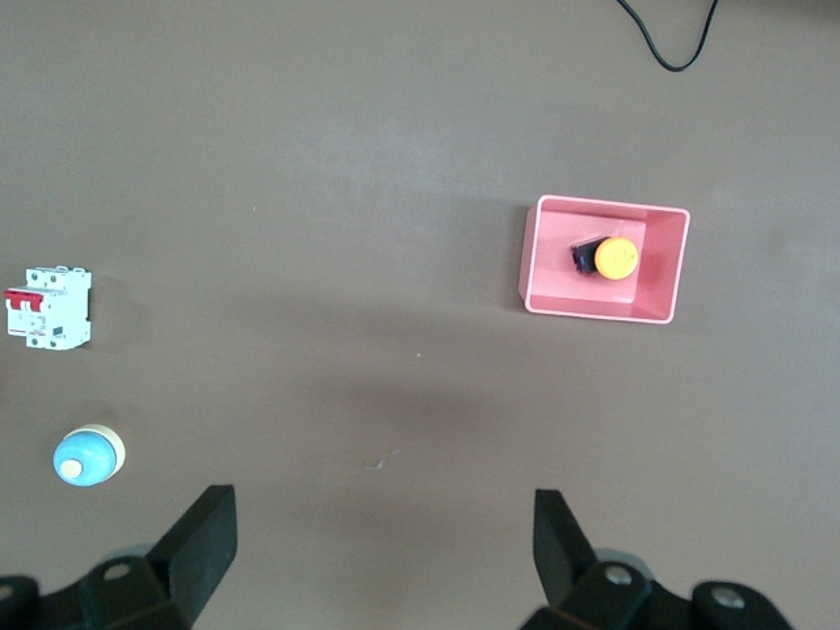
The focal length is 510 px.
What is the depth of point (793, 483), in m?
0.589
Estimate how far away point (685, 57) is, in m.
0.507
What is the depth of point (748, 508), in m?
0.592
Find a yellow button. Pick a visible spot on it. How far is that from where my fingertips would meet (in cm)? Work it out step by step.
Where the fingertips would meet: pixel (389, 502), depth ≈ 16.4 cm
Yellow button: pixel (617, 255), depth ≈ 45.8 cm
Forward = object depth - fingertip depth = 45.8 - 16.4 = 29.4 cm
Right of the fingertips ≈ 18.6 cm
Down from the fingertips ≈ -11.6 cm
Distance = √(forward² + right² + down²) = √(29.4² + 18.6² + (-11.6)²) = 36.7 cm
